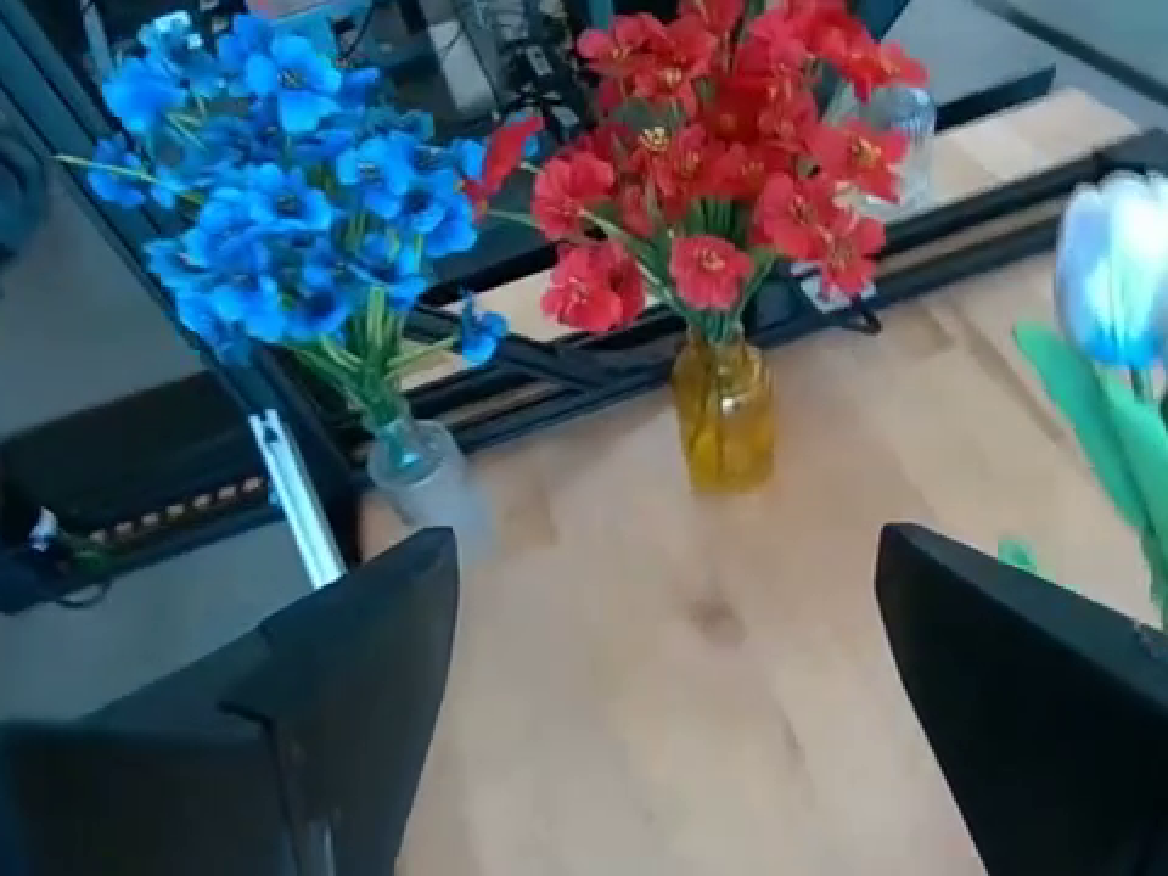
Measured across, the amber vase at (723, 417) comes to 6.0 cm.
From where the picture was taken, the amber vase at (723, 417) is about 50.0 cm away.
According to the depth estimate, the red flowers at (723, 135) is 32.9 cm from the camera.
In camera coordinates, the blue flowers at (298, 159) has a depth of 31.9 cm.
